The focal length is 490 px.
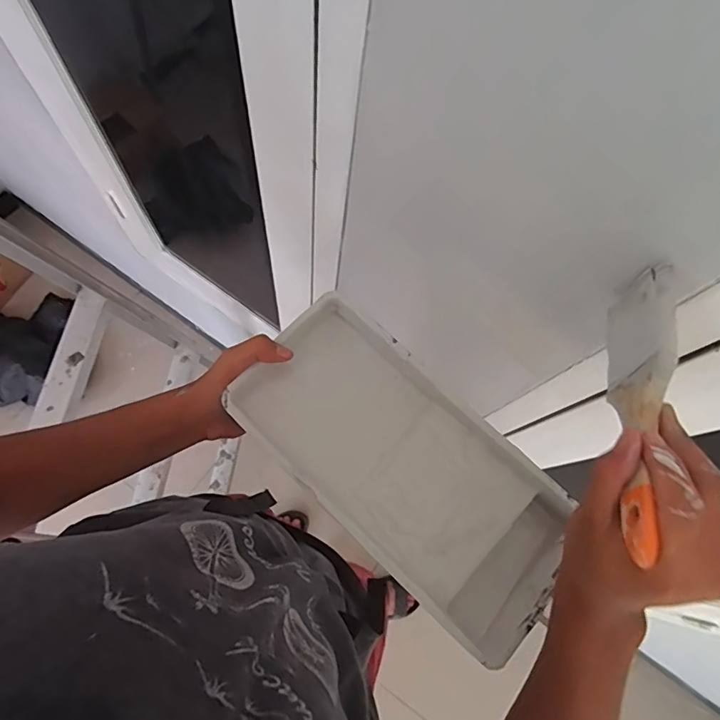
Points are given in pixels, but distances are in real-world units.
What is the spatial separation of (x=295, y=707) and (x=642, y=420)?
0.261m

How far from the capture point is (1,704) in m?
0.185

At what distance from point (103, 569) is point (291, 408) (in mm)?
223

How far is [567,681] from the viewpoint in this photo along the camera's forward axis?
32.3cm

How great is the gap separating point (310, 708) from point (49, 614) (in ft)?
0.502

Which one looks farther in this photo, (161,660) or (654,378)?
(654,378)

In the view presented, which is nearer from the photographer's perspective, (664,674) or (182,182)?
(664,674)

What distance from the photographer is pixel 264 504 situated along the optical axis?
650 millimetres

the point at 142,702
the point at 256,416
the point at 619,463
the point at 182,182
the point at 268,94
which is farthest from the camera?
the point at 182,182

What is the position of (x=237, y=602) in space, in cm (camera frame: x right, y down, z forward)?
(-8.2, 16.4, 32.8)

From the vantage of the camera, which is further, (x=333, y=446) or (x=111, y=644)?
(x=333, y=446)

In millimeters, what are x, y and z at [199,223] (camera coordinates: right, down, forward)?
(-584, -498, 1774)

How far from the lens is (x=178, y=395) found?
446mm

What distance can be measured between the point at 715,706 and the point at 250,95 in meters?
1.998

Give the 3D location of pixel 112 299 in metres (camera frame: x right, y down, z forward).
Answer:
(-0.424, -0.103, 0.833)

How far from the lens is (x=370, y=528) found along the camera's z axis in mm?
427

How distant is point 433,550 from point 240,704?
0.718ft

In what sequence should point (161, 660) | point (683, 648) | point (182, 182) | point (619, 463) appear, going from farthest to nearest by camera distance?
point (182, 182) → point (683, 648) → point (619, 463) → point (161, 660)

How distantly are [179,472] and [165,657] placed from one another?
1129 millimetres

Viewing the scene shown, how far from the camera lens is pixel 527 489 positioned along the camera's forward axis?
444 mm

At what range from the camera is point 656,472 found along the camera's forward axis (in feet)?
0.859

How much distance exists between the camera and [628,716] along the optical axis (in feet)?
4.970

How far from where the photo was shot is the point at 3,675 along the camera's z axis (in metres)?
0.194
